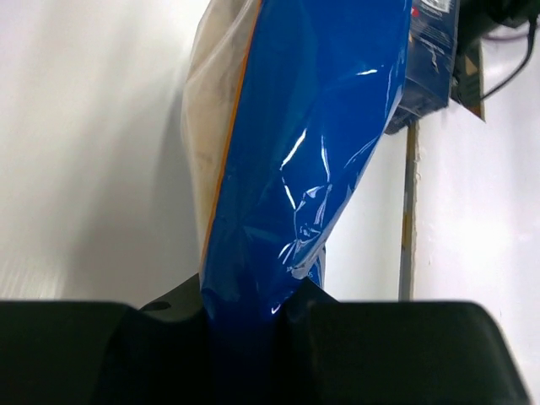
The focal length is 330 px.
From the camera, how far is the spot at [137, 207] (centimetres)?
23.2 centimetres

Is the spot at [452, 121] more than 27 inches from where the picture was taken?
Nope

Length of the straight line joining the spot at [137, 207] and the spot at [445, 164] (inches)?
13.7 inches

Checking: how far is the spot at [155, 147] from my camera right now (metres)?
0.247 metres

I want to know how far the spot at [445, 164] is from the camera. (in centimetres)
39.4 centimetres

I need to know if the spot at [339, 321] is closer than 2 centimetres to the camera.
Nope

